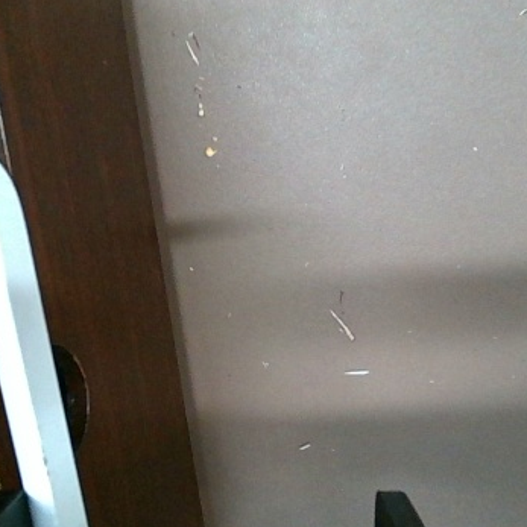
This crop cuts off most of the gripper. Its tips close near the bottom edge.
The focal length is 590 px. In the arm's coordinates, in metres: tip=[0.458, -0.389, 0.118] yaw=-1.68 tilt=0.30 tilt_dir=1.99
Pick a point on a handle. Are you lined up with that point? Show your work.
Handle: pixel (9, 293)
Spot straight below the gripper: (285, 352)
Gap right in the image ~ -0.033 m
Gap up in the image ~ 0.067 m
Image right, in the arm's axes = (cos(yaw), sin(yaw)) = (cos(-1.68), sin(-1.68)) = (-0.109, -0.994)
Image up, in the arm's axes = (-sin(yaw), cos(yaw)) = (0.994, -0.109)
Move = gap right * image right + gap up * image up = -0.033 * (-0.109, -0.994) + 0.067 * (0.994, -0.109) = (0.070, 0.025) m
New position = tip + move = (0.458, -0.389) + (0.070, 0.025) = (0.528, -0.364) m
Distance to move = sqrt(0.070**2 + 0.025**2) = 0.074 m
Lined up (within 0.02 m)? 0.074 >= 0.02, so no
